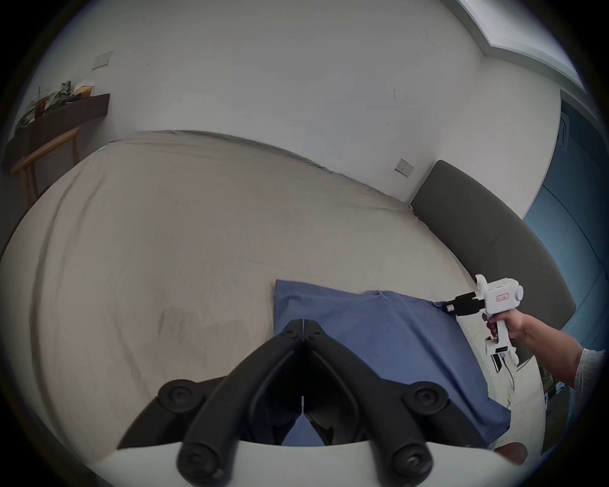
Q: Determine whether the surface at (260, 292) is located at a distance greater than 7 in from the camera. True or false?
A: True.
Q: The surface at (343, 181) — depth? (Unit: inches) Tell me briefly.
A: Roughly 37.4 in.
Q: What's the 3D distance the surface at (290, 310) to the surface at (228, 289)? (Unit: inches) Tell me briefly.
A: It comes to 3.7 in.
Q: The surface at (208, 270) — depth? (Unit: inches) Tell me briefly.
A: The camera is 9.8 in from the surface at (208, 270).
